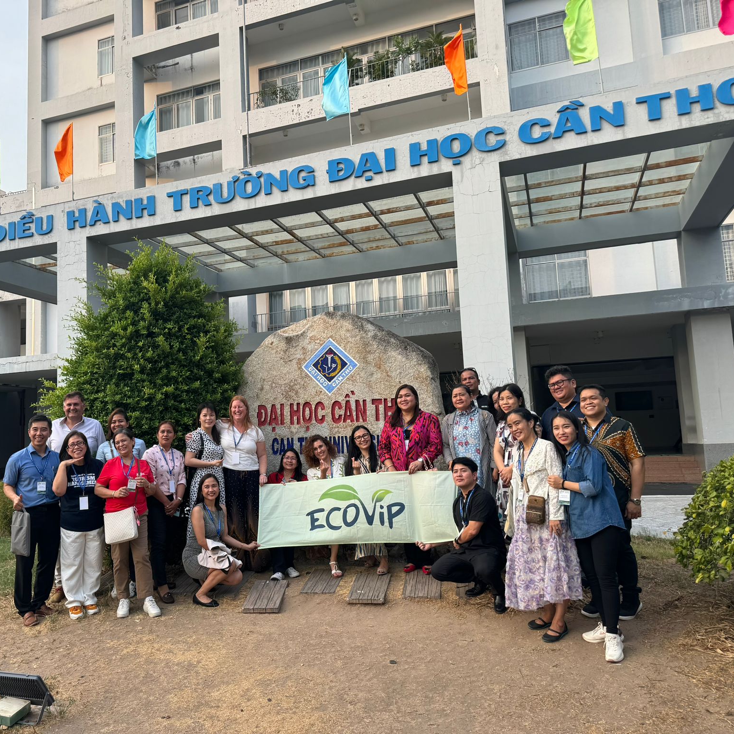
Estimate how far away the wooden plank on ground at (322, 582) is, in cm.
600.0
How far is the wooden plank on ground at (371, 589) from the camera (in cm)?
567.2
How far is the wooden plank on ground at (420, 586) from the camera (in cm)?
562.9
